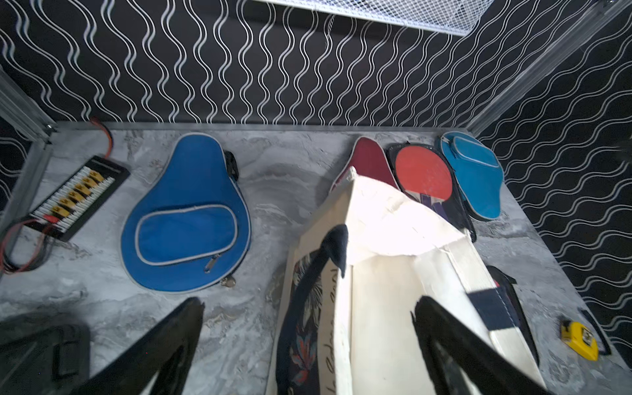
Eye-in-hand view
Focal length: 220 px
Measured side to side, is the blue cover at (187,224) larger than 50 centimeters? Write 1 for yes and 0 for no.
0
